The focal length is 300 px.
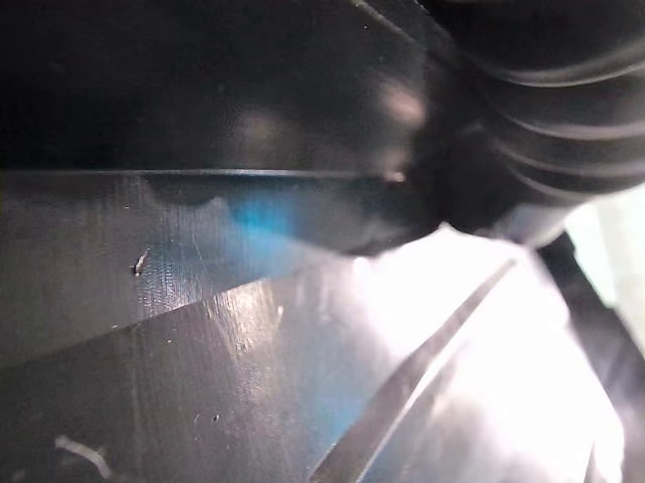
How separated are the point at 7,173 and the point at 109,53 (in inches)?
0.85

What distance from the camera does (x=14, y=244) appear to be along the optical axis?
1.48 inches

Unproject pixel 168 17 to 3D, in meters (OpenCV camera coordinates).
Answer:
(-0.018, -0.025, 0.033)

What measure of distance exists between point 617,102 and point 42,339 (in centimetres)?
9.2

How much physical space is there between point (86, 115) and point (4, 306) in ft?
0.082

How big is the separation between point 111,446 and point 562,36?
0.083 m

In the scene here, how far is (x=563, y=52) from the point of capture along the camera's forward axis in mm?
44

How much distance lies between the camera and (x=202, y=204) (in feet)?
0.187

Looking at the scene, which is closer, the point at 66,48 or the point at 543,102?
the point at 66,48

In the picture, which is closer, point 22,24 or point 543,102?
point 22,24

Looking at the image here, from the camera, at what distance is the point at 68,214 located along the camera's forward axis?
42mm

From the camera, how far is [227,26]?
0.117ft

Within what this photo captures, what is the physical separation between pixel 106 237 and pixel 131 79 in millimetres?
22

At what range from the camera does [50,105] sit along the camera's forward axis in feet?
0.113

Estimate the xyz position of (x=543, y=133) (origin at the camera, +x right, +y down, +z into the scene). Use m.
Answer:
(0.040, -0.022, 0.058)

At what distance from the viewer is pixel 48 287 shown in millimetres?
39

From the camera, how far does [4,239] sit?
1.46 inches

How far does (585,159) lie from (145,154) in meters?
0.078

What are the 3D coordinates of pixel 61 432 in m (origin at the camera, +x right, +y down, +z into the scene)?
(-0.033, 0.022, 0.037)

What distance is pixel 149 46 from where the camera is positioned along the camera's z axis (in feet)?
0.111
